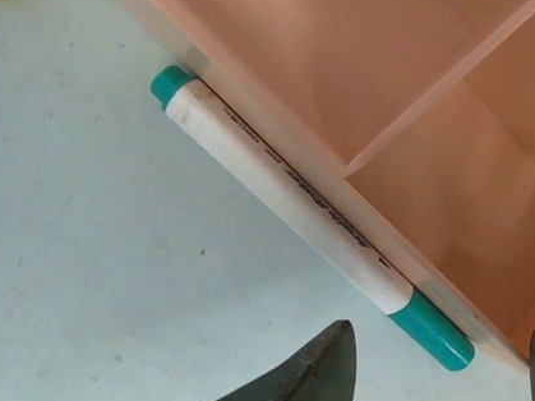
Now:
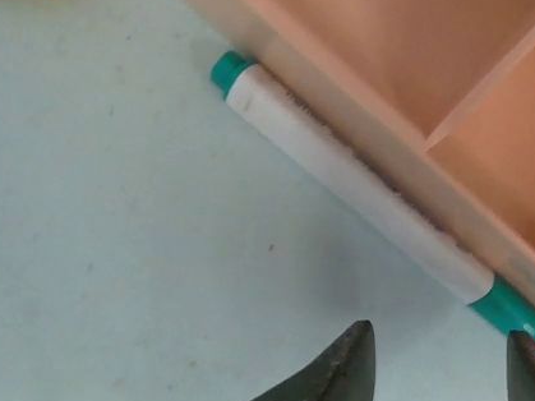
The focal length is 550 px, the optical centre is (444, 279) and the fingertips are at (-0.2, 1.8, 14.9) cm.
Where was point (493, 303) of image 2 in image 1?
[410, 315]
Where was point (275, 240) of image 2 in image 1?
[206, 245]
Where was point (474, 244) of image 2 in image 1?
[394, 260]
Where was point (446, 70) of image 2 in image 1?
[375, 99]
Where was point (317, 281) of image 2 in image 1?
[245, 286]
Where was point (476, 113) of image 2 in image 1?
[398, 141]
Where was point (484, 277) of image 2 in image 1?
[403, 291]
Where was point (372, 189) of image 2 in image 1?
[300, 203]
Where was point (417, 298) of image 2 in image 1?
[340, 306]
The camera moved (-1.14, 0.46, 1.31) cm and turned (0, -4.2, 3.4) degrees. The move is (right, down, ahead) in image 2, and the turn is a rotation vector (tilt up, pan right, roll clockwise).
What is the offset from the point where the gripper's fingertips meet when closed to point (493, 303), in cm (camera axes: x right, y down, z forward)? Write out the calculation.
In image 1: (410, 315)
Lens distortion: small
Without the rotation = (410, 315) rotated by (0, 4.2, -3.4) degrees = (453, 316)
Shift in x = 453 - 493 = -40 px
Pixels from centre = 453 - 444 = 9 px
Depth = (focal length * move right - pixels from centre * move ahead) / shift = (550 * (-1.14) - 9 * 1.31) / (-40) = (-627 - 11.79) / (-40) = -638.79 / (-40) = 16.0 cm
Right of the camera = (x - centre x) * depth / focal length = (493 - 444) * 16.0 / 550 = 1.4 cm
Down from the camera = (y - centre y) * depth / focal length = (303 - 279) * 16.0 / 550 = 0.7 cm
Offset = (right, down, depth) - fingertips = (1.4, 0.7, 16.0) - (-0.2, 1.8, 14.9) = (1.6, -1.1, 1.1) cm
Is that point where the fingertips would close? maybe
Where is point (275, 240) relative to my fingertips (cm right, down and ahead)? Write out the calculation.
In image 1: (206, 245)
Lens distortion: small
Without the rotation = (206, 245) rotated by (0, 4.2, -3.4) degrees = (251, 259)
Shift in x = 251 - 275 = -24 px
Pixels from centre = 251 - 444 = -193 px
Depth = (focal length * move right - pixels from centre * move ahead) / shift = (550 * (-1.14) - (-193) * 1.31) / (-24) = (-627 - (-252.83)) / (-24) = -374.17 / (-24) = 15.6 cm
Right of the camera = (x - centre x) * depth / focal length = (275 - 444) * 15.6 / 550 = -4.8 cm
Down from the camera = (y - centre y) * depth / focal length = (240 - 279) * 15.6 / 550 = -1.1 cm
Offset = (right, down, depth) - fingertips = (-4.8, -1.1, 15.6) - (-0.2, 1.8, 14.9) = (-4.6, -2.9, 0.7) cm
Is that point where the fingertips would close? no
